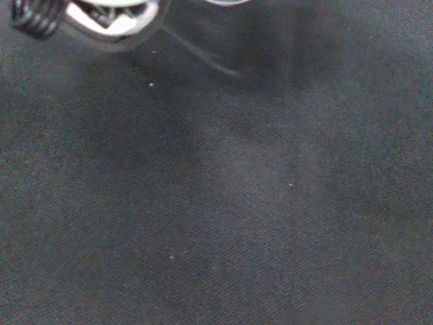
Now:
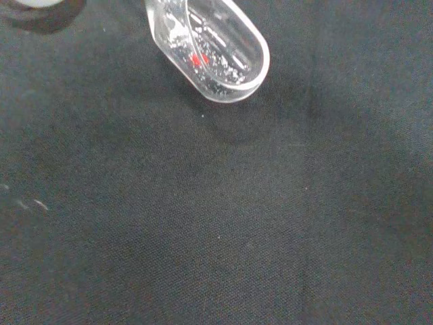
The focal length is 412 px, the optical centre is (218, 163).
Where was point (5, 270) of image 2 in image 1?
out of view
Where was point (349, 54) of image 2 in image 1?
[343, 12]
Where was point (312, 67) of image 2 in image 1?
[298, 27]
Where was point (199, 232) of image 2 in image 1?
[144, 253]
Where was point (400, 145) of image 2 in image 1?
[407, 130]
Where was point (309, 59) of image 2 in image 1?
[294, 16]
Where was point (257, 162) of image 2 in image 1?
[226, 152]
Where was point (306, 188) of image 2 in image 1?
[291, 187]
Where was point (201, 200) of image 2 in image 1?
[148, 207]
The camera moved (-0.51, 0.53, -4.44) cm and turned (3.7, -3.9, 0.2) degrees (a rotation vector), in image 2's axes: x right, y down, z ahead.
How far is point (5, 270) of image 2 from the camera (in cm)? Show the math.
Same point in image 1: out of view, so can't triangulate
Estimated depth ≈ 13.8 cm
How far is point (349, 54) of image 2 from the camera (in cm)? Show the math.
Same point in image 1: (343, 12)
Lens distortion: small
With the camera's turn undone = (343, 12) rotated by (-3.7, 3.9, -0.2) degrees = (371, 38)
Parallax in x = 371 − 349 = 22 px
Pixels from centre = 371 − 218 = 153 px
Depth = (focal length × move right − pixels from centre × move ahead) ÷ parallax = (412 × (-0.51) − 153 × (-4.44)) ÷ 22 = (-210.12 − (-679.32)) ÷ 22 = 469.2 ÷ 22 = 21.3 cm
